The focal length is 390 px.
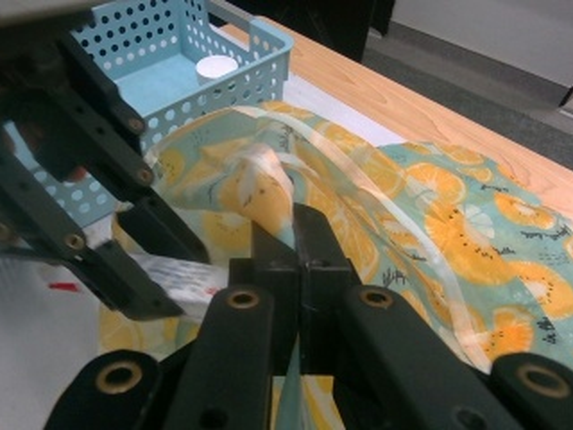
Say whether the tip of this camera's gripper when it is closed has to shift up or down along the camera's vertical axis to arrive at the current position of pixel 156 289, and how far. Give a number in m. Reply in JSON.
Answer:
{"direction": "down", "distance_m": 0.018}

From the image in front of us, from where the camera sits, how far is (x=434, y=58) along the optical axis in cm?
171.0

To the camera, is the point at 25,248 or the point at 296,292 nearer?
the point at 296,292

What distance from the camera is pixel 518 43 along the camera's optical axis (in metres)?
1.479

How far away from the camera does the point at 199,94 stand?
302 millimetres

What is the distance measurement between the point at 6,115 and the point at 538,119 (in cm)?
166.7

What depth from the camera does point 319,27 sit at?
143.4 centimetres

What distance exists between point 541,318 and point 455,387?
9.82 inches

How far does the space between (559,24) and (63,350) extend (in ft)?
5.542

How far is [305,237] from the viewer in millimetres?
94

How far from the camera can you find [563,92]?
1.457m

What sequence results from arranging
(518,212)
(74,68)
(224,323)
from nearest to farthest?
(224,323) → (74,68) → (518,212)

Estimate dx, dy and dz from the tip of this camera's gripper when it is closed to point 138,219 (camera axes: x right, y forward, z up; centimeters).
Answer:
(-5.7, 3.6, 0.5)

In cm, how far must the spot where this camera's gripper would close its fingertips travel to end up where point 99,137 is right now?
8.3

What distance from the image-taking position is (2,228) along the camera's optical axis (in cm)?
11.0

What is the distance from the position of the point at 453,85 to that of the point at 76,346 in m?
1.665

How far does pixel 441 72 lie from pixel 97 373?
5.968ft

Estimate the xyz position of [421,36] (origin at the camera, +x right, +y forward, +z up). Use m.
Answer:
(0.577, 1.727, 0.768)

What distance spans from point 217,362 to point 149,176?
0.373 feet

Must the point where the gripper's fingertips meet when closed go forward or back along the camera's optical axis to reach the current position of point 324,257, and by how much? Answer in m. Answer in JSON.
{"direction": "back", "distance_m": 0.028}

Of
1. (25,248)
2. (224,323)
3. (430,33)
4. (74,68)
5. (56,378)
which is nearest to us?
(224,323)

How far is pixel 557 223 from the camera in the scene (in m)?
0.310

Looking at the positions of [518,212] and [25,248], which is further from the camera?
[518,212]

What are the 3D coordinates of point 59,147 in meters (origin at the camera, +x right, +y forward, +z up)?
(-0.093, 0.151, 0.028)

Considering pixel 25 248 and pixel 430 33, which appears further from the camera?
pixel 430 33

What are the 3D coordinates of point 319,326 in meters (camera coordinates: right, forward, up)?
(0.007, 0.081, -0.023)

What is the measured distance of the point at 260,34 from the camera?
36.2 cm
